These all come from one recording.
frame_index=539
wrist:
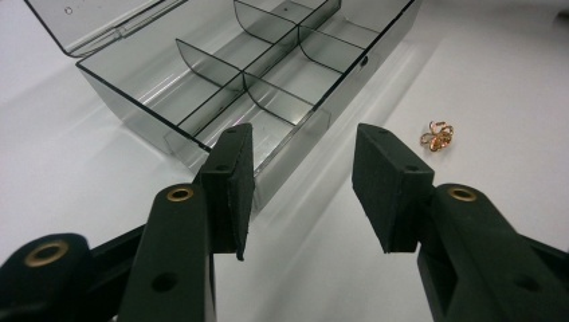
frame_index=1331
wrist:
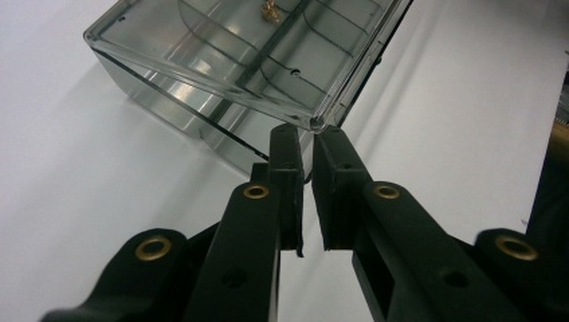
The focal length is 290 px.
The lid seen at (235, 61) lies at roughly 8 inches from the camera.
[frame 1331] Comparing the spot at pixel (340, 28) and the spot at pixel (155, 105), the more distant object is the spot at pixel (340, 28).
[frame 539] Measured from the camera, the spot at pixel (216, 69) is 8 inches away.
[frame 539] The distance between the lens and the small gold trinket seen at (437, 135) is 7 inches.
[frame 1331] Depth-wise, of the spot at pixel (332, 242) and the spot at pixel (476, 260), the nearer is the spot at pixel (476, 260).
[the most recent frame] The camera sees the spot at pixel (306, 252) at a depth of 7 inches.
